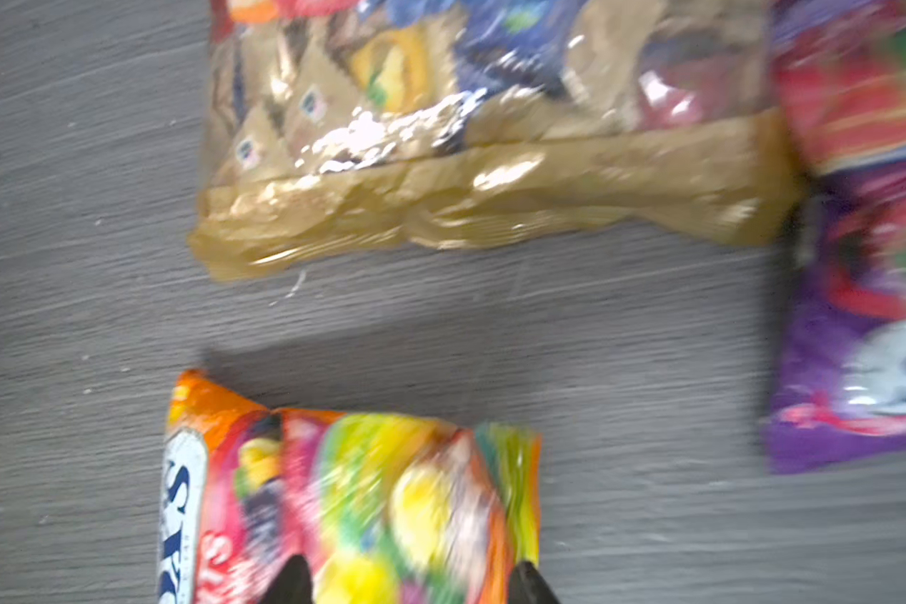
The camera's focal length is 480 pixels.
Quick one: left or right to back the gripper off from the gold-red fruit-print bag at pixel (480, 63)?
left
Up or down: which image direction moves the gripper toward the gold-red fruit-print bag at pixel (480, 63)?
up
